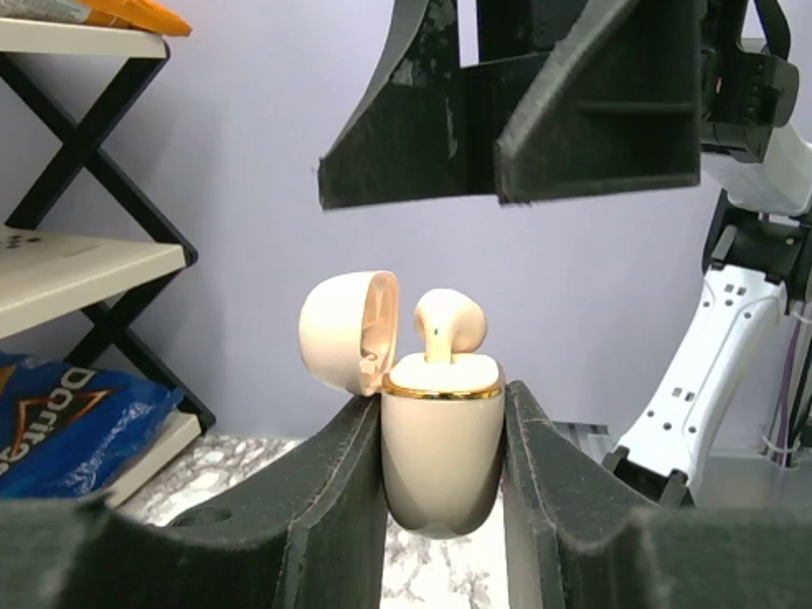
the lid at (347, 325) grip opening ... 0.8 inches.
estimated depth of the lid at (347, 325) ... 4.8 inches.
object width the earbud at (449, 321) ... 0.6 inches.
